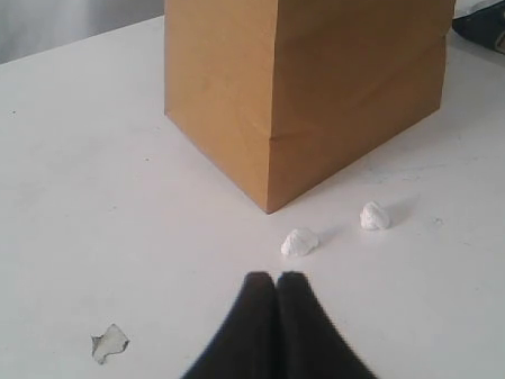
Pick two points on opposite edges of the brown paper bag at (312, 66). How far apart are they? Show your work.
True span ≈ 23.2 cm
Edges: (167, 66), (443, 66)
Span in pixels = 443 − 167 = 276 px
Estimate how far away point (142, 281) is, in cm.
36.4
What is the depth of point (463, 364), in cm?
29.0
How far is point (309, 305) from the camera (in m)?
0.099
